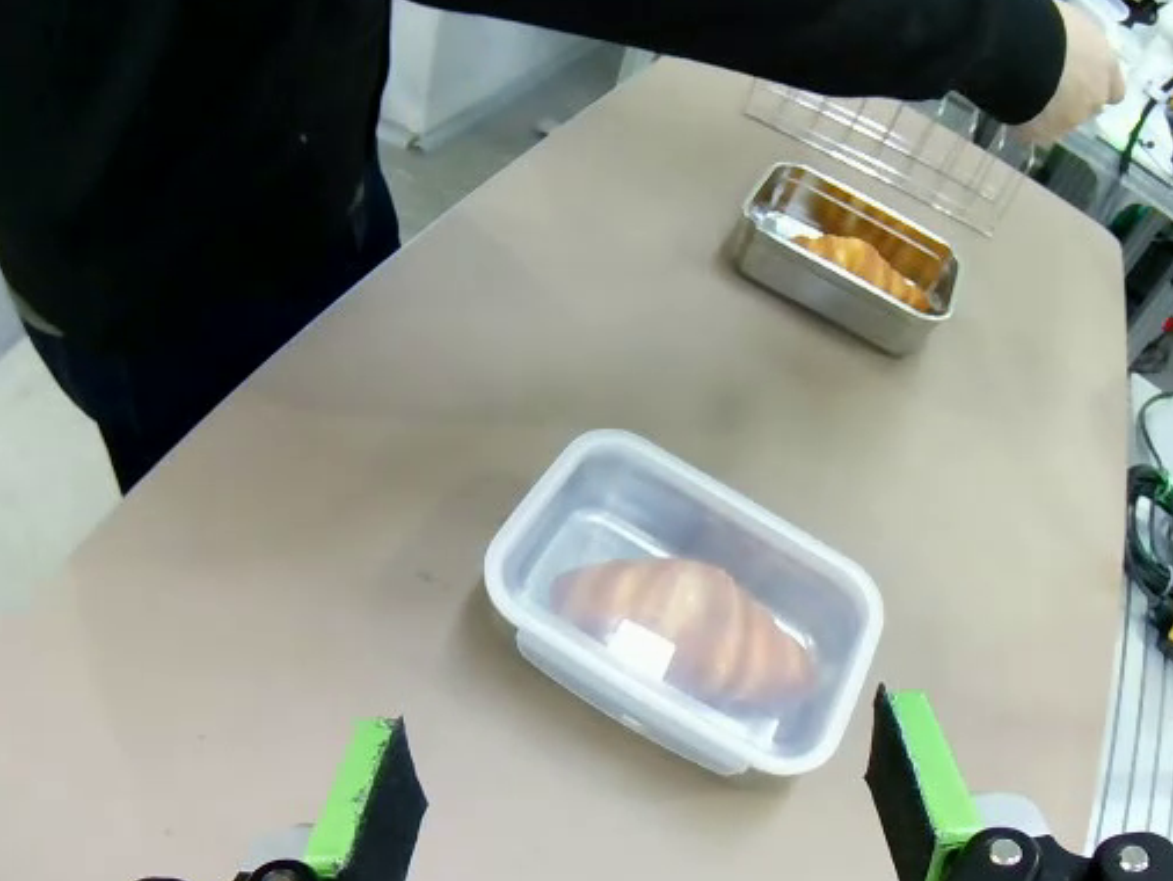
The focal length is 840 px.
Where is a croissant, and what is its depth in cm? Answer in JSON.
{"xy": [733, 657], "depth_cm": 42.2}
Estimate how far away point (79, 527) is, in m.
1.31
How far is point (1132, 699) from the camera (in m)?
0.69
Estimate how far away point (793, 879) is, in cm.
39.4
